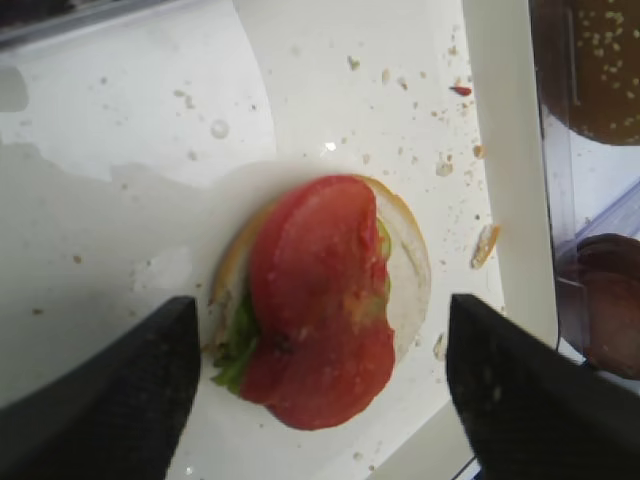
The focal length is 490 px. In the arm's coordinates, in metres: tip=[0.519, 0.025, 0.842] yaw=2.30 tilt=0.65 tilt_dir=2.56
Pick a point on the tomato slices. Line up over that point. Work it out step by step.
Tomato slices: pixel (320, 301)
Going straight down, the gripper lands at: (274, 301)
Offset right in the image ≈ 0.017 m
Offset up in the image ≈ -0.004 m
Image right, in the arm's axes = (cos(yaw), sin(yaw)) = (cos(2.30), sin(2.30)) = (-0.666, 0.746)
Image up, in the arm's axes = (-sin(yaw), cos(yaw)) = (-0.746, -0.666)
Move = offset right × image right + offset up × image up = 0.017 × (-0.666, 0.746) + (-0.004) × (-0.746, -0.666) = (-0.008, 0.015) m
Target = tip + move = (0.519, 0.025) + (-0.008, 0.015) = (0.511, 0.040) m
Distance to move = √((-0.008)² + 0.015²) = 0.017 m
Lined up already (within 0.02 m)? 0.017 < 0.02, so yes
